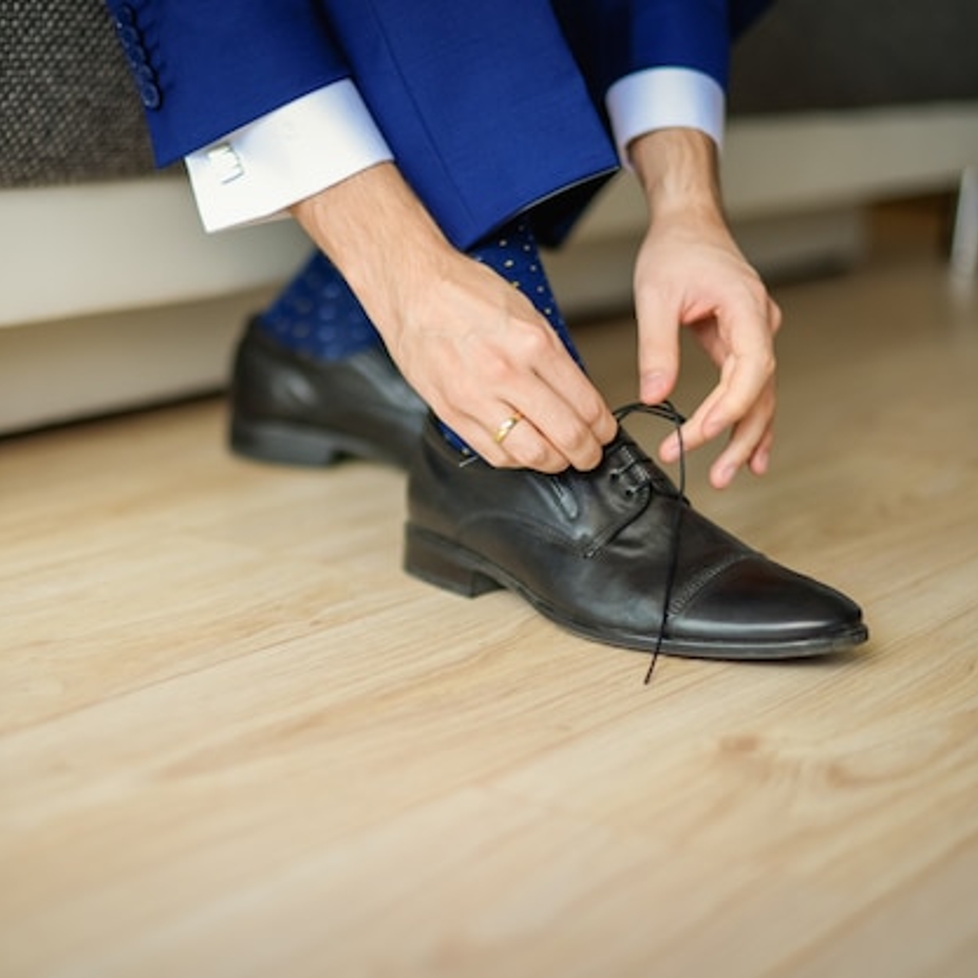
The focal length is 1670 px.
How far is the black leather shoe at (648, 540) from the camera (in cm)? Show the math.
Edges: (411, 470), (867, 627)
True size across the view ≈ 25.9 cm
Apparent size = sqrt((867 - 411)^2 + (627 - 470)^2) = 482 px
Depth = focal length * true size / apparent size = 1670 * 25.9 / 482 = 89.7 cm
